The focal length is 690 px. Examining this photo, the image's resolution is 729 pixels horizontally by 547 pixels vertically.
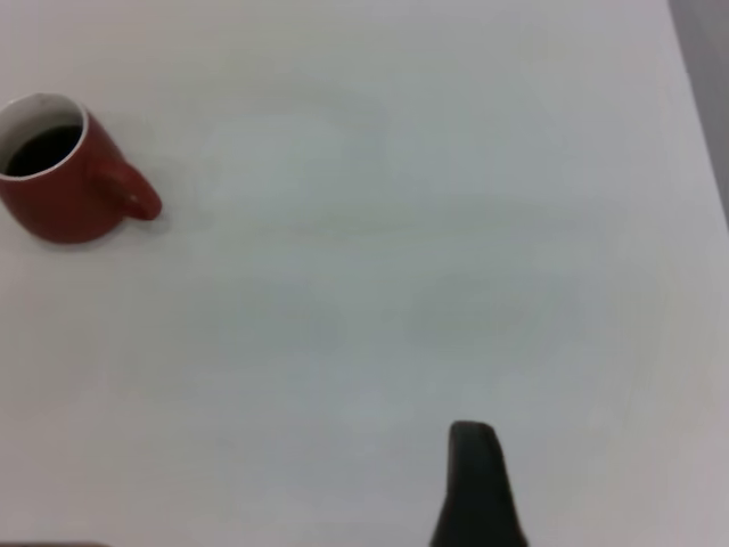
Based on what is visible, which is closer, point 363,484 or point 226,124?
point 363,484

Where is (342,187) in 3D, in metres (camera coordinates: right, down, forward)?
(-0.014, -0.078, 0.584)

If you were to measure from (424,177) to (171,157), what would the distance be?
0.219 metres

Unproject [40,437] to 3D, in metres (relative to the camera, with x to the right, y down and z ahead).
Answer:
(-0.223, 0.111, 0.490)

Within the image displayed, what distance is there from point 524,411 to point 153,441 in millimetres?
261

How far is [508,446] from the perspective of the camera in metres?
0.479

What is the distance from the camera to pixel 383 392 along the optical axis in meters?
0.499

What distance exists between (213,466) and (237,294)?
13.2cm

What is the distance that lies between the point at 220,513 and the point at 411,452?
0.134 metres

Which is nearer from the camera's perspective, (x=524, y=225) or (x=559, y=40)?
(x=524, y=225)

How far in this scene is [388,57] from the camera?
652 millimetres

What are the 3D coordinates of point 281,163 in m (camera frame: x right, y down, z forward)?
(-0.066, -0.100, 0.598)

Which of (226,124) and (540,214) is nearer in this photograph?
(540,214)

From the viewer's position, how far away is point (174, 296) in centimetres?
54.0

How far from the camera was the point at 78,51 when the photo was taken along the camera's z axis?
26.23 inches

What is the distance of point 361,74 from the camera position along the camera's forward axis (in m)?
0.643

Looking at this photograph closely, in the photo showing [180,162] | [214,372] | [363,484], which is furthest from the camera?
[180,162]

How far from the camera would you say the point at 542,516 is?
456mm

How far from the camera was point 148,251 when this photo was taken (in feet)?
1.837

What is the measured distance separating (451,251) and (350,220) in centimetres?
8.7

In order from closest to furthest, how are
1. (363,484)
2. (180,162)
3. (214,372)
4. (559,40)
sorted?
(363,484) < (214,372) < (180,162) < (559,40)

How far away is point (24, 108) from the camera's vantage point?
536mm

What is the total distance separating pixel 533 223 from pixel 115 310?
33.7 centimetres
